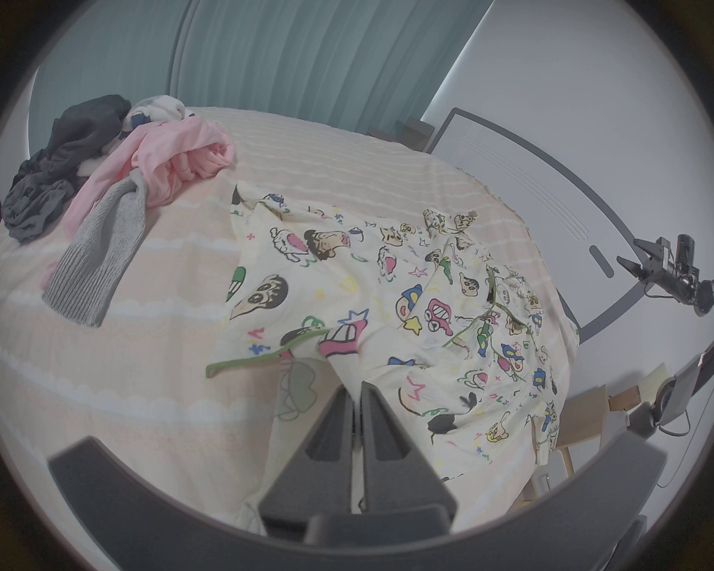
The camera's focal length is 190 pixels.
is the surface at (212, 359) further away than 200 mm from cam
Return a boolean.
false

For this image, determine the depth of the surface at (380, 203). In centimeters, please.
I'd estimate 38.3 cm.

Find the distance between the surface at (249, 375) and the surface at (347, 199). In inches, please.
I'd say 12.6 in.

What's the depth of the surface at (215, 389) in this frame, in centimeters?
It's roughly 10.4 cm from the lens.

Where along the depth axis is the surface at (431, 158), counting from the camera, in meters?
Maybe 0.744 m.

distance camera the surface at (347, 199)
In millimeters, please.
Looks like 338 mm.

